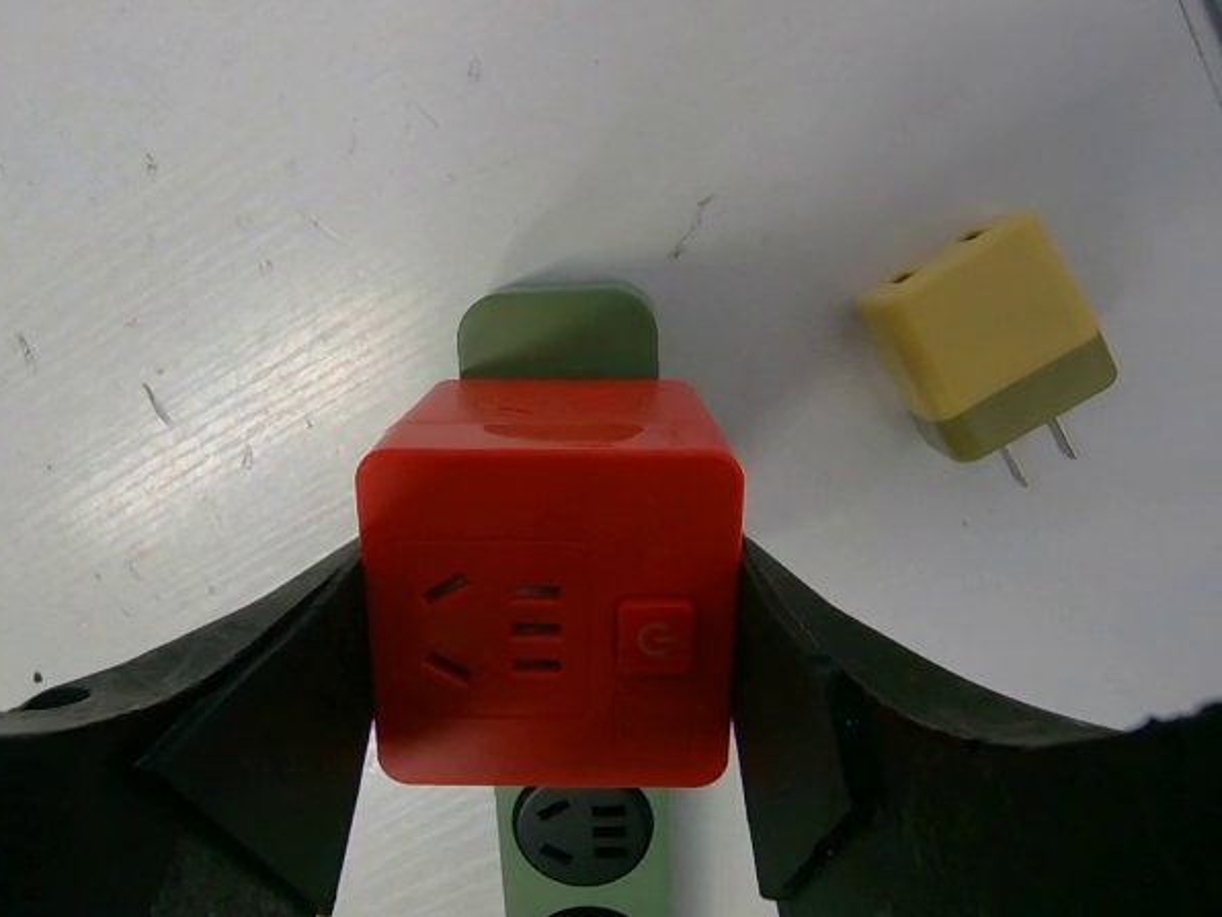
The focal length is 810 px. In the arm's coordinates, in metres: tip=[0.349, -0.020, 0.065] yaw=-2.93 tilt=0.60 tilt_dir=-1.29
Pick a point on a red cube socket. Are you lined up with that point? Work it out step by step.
Red cube socket: pixel (554, 522)
Going straight down, the gripper lands at: (553, 555)
Gap right in the image ≈ 0.004 m
Gap up in the image ≈ 0.018 m
Image right, in the arm's axes = (cos(yaw), sin(yaw)) = (cos(-2.93), sin(-2.93)) = (-0.978, -0.210)
Image up, in the arm's axes = (-sin(yaw), cos(yaw)) = (0.210, -0.978)
Move = gap right · image right + gap up · image up = 0.004 · (-0.978, -0.210) + 0.018 · (0.210, -0.978) = (0.000, -0.018) m
Target = tip + move = (0.349, -0.020) + (0.000, -0.018) = (0.349, -0.038) m
Distance to move = √(0.000² + (-0.018)²) = 0.018 m
Lined up (within 0.02 m)? 0.018 < 0.02, so yes
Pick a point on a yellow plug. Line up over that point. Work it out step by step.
Yellow plug: pixel (987, 335)
Going straight down, the gripper lands at: (553, 555)
Gap right in the image ≈ 0.092 m
Gap up in the image ≈ 0.035 m
Image right, in the arm's axes = (cos(yaw), sin(yaw)) = (cos(-2.93), sin(-2.93)) = (-0.978, -0.210)
Image up, in the arm's axes = (-sin(yaw), cos(yaw)) = (0.210, -0.978)
Move = gap right · image right + gap up · image up = 0.092 · (-0.978, -0.210) + 0.035 · (0.210, -0.978) = (-0.083, -0.054) m
Target = tip + move = (0.349, -0.020) + (-0.083, -0.054) = (0.266, -0.074) m
Distance to move = √((-0.083)² + (-0.054)²) = 0.099 m
Lined up already (within 0.02 m)? 0.099 ≥ 0.02, so no
